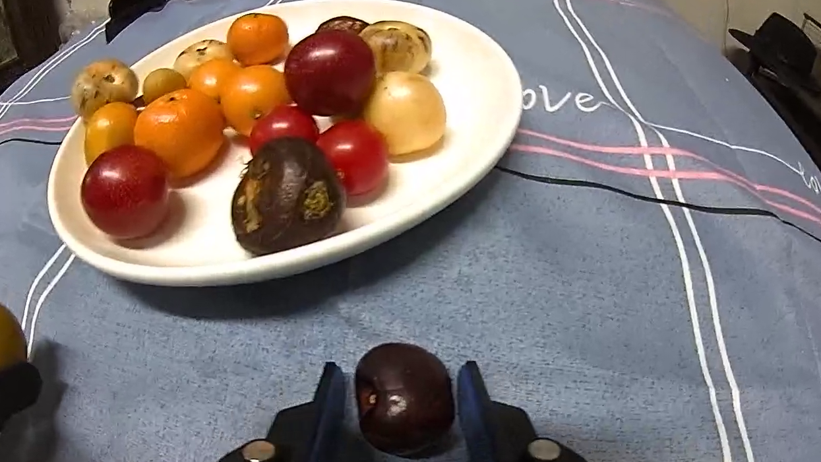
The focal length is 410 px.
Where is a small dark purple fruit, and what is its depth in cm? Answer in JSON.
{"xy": [403, 399], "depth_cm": 10.4}
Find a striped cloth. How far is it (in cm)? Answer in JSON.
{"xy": [639, 303], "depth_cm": 14.1}
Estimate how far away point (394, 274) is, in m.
0.146
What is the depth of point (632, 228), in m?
0.160
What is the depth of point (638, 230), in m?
0.160
